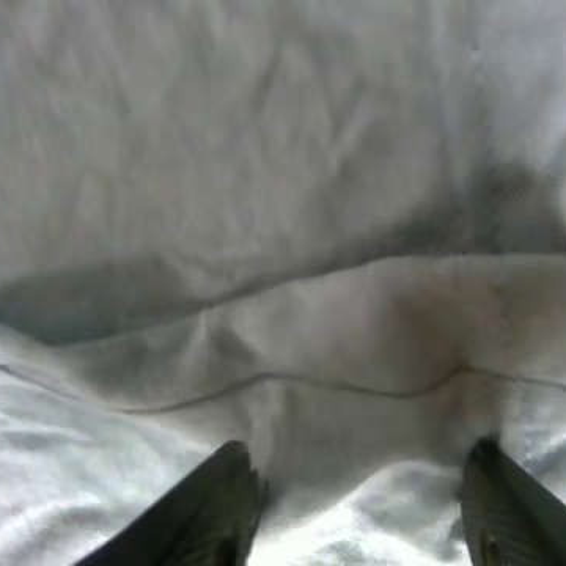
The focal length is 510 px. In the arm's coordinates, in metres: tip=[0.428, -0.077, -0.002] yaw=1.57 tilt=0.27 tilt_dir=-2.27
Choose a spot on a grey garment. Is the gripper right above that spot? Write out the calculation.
Grey garment: pixel (153, 165)
Going straight down, the gripper lands at: (364, 445)
Error right in the image ≈ -0.044 m
Error up in the image ≈ 0.055 m
Image right, in the arm's axes = (cos(yaw), sin(yaw)) = (cos(1.57), sin(1.57)) = (0.001, 1.000)
Image up, in the arm's axes = (-sin(yaw), cos(yaw)) = (-1.000, 0.001)
Move = error right · image right + error up · image up = -0.044 · (0.001, 1.000) + 0.055 · (-1.000, 0.001) = (-0.055, -0.044) m
Goal = tip + move = (0.428, -0.077) + (-0.055, -0.044) = (0.373, -0.121) m
Distance to move = √((-0.055)² + (-0.044)²) = 0.070 m
Lined up (within 0.02 m)? 0.070 ≥ 0.02, so no
